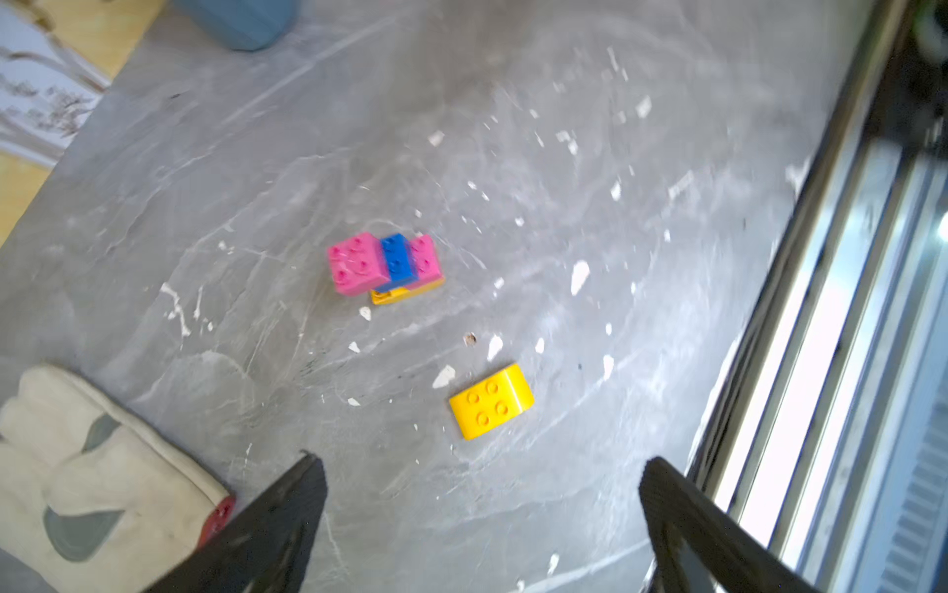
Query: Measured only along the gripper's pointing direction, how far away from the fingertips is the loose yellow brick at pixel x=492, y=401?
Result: approximately 12.9 centimetres
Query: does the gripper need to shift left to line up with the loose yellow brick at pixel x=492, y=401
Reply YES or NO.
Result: NO
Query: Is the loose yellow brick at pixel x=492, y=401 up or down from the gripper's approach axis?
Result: down
